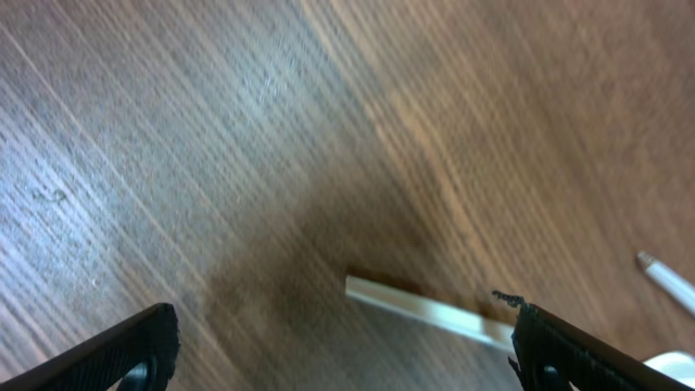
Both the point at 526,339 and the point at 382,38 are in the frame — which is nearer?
the point at 526,339

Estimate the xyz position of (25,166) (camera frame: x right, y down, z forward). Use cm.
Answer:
(-9.5, -0.9, 10.3)

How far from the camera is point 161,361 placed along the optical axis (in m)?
0.09

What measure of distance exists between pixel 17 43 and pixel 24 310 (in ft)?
0.26

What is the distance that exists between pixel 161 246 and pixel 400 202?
3.03 inches

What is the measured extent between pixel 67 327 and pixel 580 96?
18.4 centimetres

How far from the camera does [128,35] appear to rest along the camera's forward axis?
104mm

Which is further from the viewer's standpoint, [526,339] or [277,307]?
[277,307]

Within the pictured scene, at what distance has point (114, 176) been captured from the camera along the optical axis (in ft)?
0.35

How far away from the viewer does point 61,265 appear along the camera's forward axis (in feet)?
0.35

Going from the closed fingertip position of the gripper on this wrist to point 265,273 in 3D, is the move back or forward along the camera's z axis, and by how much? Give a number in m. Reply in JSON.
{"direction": "forward", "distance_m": 0.018}

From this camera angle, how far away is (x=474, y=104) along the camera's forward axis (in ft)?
0.38

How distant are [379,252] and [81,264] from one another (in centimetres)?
9.3

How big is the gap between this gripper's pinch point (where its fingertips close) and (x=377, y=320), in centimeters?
2.7

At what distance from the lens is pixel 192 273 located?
0.364 feet

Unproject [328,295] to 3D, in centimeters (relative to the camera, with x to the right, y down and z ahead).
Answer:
(-0.7, 3.3, 11.6)

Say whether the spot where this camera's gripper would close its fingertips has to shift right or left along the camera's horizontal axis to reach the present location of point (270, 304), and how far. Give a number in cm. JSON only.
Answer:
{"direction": "left", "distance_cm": 2.4}

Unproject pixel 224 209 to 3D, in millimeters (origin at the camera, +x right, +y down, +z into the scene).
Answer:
(-39, 4, 111)

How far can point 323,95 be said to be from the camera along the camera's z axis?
0.11 metres

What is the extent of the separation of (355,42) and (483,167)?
5.9 cm

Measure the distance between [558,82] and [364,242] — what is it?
3.40 inches

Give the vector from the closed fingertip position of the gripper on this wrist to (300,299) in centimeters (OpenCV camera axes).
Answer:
(-1.5, 0.0, 2.0)

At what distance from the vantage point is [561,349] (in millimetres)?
75

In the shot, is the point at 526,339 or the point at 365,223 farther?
the point at 365,223

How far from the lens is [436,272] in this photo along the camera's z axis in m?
0.12
